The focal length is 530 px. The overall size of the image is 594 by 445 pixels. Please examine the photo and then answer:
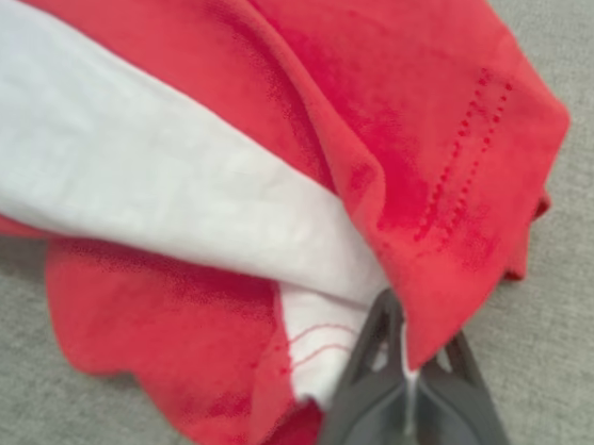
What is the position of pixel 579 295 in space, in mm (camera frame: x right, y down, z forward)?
(66, 17, 112)

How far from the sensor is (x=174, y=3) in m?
0.117

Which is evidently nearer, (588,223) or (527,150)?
(527,150)

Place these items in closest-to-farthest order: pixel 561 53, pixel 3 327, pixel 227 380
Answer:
pixel 227 380 < pixel 3 327 < pixel 561 53

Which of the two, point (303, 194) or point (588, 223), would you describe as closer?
point (303, 194)

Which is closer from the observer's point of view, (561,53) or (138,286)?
(138,286)

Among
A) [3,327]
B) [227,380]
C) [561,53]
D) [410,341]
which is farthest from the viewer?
[561,53]

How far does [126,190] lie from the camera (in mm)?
103

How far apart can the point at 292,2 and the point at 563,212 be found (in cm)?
8.5

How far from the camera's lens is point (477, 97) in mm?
96

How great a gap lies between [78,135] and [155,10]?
3.1cm

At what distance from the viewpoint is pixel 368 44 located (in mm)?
107

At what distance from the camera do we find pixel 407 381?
0.074 m

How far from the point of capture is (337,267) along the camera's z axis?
9.6 centimetres

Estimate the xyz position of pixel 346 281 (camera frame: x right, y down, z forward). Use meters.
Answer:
(0.009, 0.011, 0.096)

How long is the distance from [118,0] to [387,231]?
0.237ft

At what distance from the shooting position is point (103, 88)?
0.350 ft

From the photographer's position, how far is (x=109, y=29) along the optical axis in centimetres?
11.3

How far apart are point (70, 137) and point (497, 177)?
3.04 inches

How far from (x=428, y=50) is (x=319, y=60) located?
0.85 inches

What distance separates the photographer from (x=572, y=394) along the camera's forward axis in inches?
3.77

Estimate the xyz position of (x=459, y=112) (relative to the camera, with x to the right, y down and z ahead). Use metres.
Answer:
(0.030, -0.021, 0.096)
